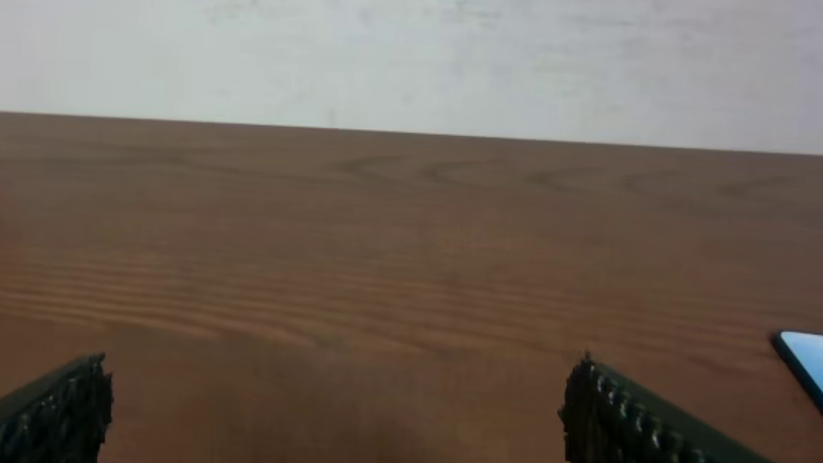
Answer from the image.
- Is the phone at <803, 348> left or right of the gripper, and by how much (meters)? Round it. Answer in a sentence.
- For the fingers to line up with the phone at <803, 348>, the hand should shift 0.30 m to the right.
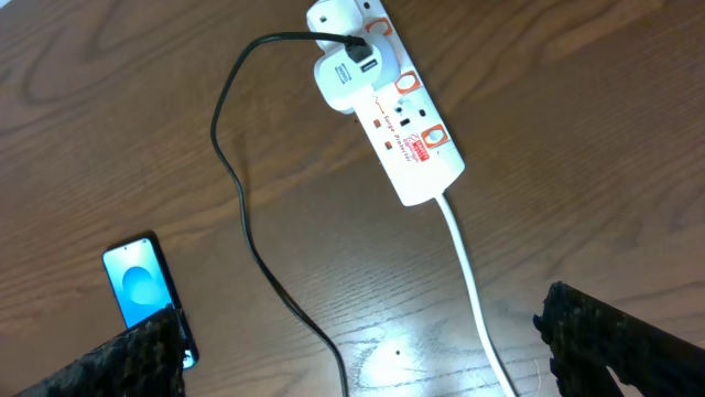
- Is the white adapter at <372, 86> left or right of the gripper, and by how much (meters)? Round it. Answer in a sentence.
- For the fingers to line up with the white adapter at <372, 86>, the hand should shift 0.02 m to the right.
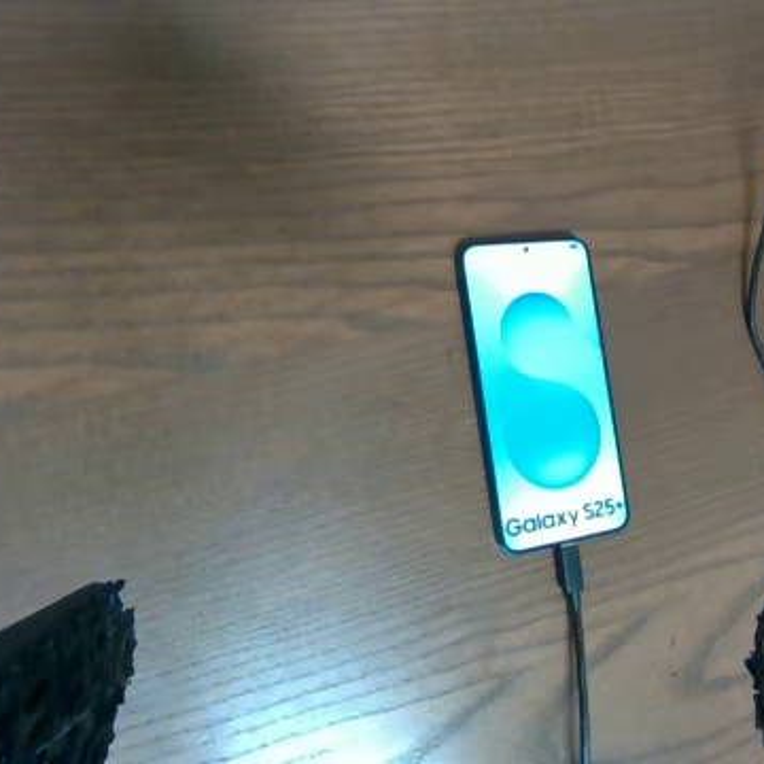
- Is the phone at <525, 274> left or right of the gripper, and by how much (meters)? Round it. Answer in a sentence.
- For the fingers to line up with the phone at <525, 274>, the hand should shift 0.04 m to the right.
